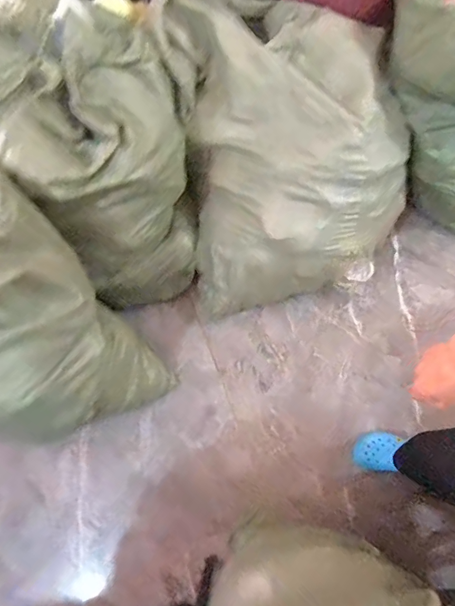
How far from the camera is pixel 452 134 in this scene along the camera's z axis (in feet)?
3.256

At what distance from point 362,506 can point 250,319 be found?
65.1cm

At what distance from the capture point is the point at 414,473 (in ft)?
3.299

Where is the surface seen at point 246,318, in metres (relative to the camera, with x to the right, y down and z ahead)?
(0.072, 0.056, 1.312)

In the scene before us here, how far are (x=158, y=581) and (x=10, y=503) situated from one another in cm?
48.9

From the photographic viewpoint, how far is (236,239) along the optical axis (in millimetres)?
1114

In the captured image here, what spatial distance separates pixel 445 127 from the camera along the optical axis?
99.0cm

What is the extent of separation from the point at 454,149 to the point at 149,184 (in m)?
0.790

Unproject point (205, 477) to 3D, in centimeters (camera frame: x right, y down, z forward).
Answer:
(-5.4, 50.8, 114.5)

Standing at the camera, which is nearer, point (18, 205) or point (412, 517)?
point (18, 205)

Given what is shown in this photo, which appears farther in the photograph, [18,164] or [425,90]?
[425,90]

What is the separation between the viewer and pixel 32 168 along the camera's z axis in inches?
33.99

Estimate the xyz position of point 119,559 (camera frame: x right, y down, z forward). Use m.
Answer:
(-0.295, 0.733, 1.144)

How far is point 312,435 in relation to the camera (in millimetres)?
1184

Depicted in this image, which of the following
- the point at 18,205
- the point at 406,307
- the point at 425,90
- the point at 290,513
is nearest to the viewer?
the point at 18,205

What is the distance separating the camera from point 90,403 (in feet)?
3.437

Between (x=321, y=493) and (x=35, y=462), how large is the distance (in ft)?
2.749

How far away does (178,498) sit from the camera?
1.130 metres

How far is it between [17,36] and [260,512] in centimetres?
126.2

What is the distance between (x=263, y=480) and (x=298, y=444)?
0.484ft

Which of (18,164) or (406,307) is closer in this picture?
(18,164)

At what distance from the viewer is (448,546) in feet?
3.204

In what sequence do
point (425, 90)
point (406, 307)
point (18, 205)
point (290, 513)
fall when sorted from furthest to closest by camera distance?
point (406, 307), point (290, 513), point (425, 90), point (18, 205)
